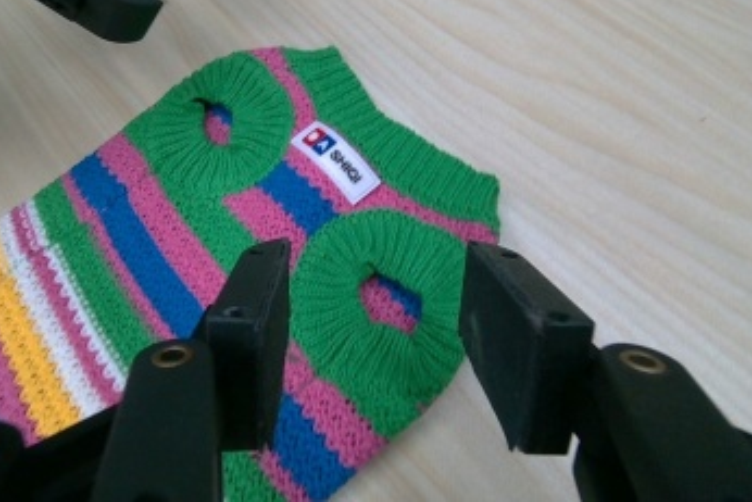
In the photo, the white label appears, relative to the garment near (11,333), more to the right.
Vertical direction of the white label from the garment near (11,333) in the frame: up
